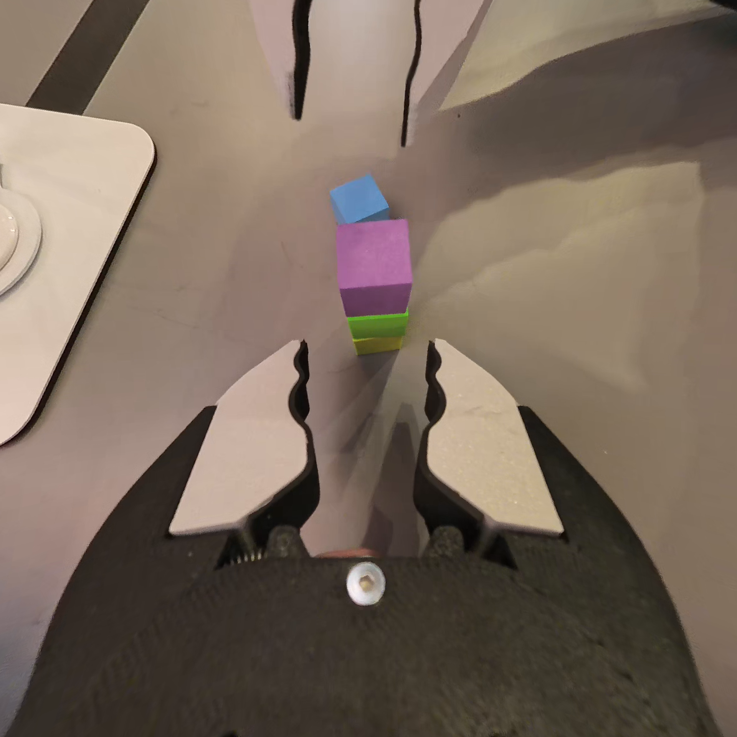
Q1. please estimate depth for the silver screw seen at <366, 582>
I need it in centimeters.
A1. 5.2

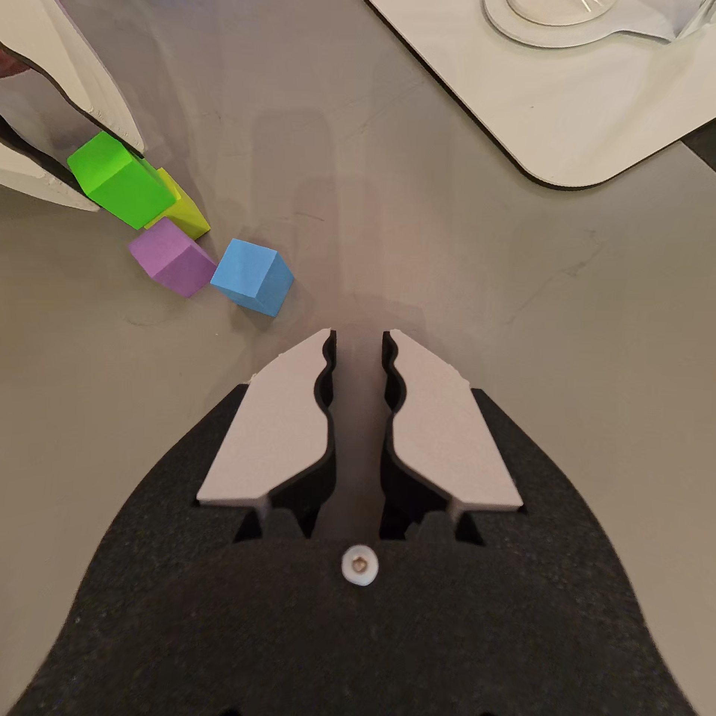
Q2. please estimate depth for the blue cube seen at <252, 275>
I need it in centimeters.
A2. 14.0

